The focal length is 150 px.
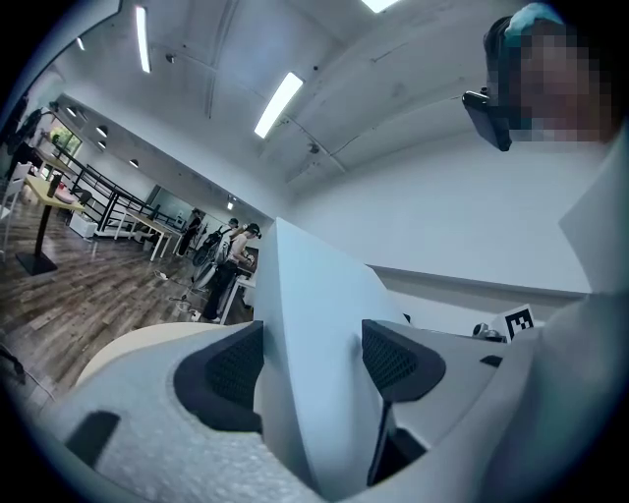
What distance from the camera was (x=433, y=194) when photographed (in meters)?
1.061

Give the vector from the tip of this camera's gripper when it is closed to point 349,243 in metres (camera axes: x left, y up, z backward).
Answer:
(-0.392, 0.117, -1.492)

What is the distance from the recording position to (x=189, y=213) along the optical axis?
184.79 inches

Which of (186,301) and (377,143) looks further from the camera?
(186,301)

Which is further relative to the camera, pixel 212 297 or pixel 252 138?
pixel 252 138

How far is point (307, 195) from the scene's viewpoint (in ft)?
10.461

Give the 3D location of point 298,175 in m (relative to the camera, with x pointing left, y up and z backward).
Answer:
(0.315, 1.586, -3.001)

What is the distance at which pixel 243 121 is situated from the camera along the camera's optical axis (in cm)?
230.5

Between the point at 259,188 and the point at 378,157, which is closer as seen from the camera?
the point at 378,157

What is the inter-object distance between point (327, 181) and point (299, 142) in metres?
0.899

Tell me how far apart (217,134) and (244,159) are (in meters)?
0.870

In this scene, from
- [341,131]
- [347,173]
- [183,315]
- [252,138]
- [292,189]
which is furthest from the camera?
[292,189]

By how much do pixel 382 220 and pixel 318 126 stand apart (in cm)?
184.7

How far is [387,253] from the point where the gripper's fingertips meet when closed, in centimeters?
126.1

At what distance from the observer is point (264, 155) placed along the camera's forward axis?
290.7cm

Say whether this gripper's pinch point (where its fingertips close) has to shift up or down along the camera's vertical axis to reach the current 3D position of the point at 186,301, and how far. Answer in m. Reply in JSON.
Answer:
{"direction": "down", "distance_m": 0.799}

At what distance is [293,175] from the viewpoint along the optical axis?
3.239m

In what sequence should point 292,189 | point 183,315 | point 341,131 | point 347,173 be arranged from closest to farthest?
point 183,315 → point 341,131 → point 347,173 → point 292,189

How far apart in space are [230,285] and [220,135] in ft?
10.459

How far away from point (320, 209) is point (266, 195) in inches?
60.54

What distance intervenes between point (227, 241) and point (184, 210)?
183.81 inches

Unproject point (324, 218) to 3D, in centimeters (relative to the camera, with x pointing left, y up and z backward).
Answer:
(-17.8, 45.6, -219.4)

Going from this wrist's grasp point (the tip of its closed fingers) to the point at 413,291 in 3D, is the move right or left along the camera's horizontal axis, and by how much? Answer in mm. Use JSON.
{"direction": "right", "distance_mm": 781}

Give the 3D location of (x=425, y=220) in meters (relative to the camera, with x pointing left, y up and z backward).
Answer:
(-0.927, 0.235, -1.050)

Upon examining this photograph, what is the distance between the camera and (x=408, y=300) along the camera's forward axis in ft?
3.342

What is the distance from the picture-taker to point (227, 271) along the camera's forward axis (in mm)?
1932

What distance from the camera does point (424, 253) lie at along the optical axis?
96.1 centimetres
